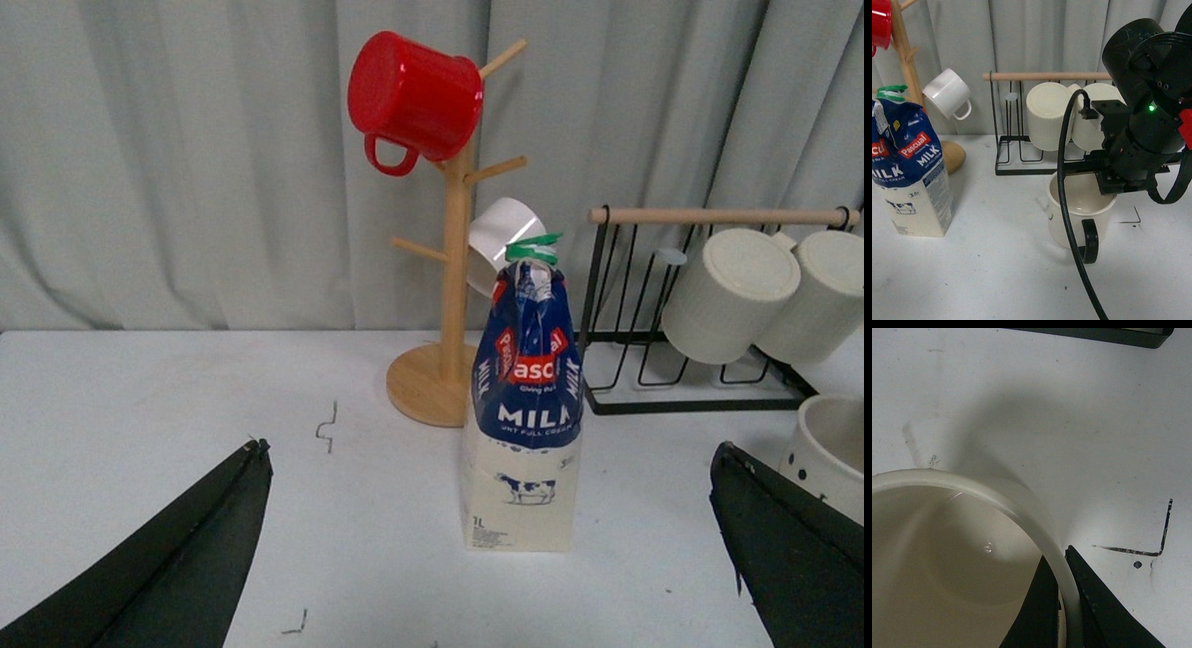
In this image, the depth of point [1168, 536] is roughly 15.7 cm.
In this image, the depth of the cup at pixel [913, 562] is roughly 13.8 cm.
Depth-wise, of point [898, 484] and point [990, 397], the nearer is point [898, 484].
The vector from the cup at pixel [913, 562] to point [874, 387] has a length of 10.6 cm.
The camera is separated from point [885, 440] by 15.8 cm.
